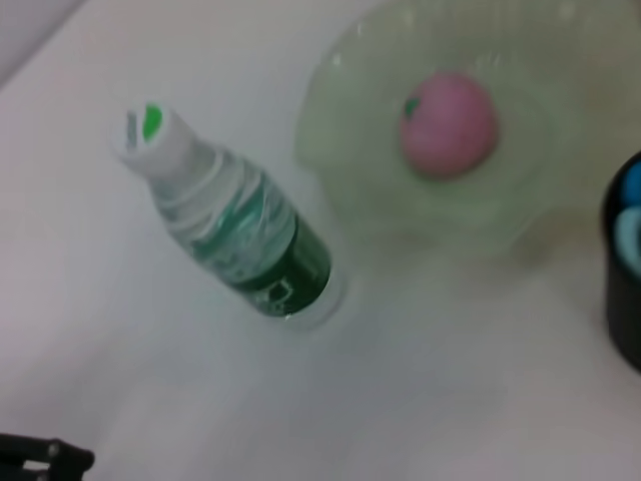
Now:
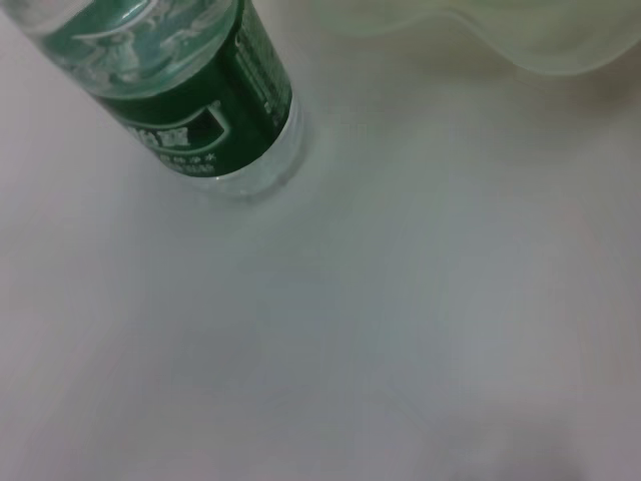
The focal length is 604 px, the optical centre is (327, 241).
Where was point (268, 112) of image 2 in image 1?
[314, 279]
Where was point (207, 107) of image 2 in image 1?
[279, 280]
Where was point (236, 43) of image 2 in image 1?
[295, 246]
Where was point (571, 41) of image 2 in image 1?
[509, 224]
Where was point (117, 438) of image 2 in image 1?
out of view
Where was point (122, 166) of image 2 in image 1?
[228, 309]
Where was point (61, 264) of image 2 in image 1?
[189, 373]
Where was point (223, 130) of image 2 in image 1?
[289, 291]
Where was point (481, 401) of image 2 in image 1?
[452, 460]
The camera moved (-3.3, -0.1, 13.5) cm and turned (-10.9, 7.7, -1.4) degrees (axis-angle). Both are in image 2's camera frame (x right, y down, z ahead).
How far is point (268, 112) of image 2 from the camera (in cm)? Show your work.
Same point in image 1: (314, 279)
Lens distortion: small
With the camera's turn undone = (314, 279) rotated by (10.9, -7.7, 1.4) degrees = (232, 162)
Parallax in y = 162 - 112 = 50 px
Pixels from centre = 162 - 241 = -79 px
Depth = (focal length · move down - pixels from centre · move ahead) / parallax = (604 · (-0.1) - (-79) · 13.5) / 50 = (-60.4 - (-1066.5)) / 50 = 1006.1 / 50 = 20.1 cm
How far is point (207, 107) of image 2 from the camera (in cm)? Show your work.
Same point in image 1: (279, 280)
Lens distortion: small
With the camera's turn undone = (279, 280) rotated by (10.9, -7.7, 1.4) degrees = (196, 162)
Parallax in y = 162 - 107 = 55 px
Pixels from centre = 162 - 241 = -79 px
Depth = (focal length · move down - pixels from centre · move ahead) / parallax = (604 · (-0.1) - (-79) · 13.5) / 55 = (-60.4 - (-1066.5)) / 55 = 1006.1 / 55 = 18.3 cm
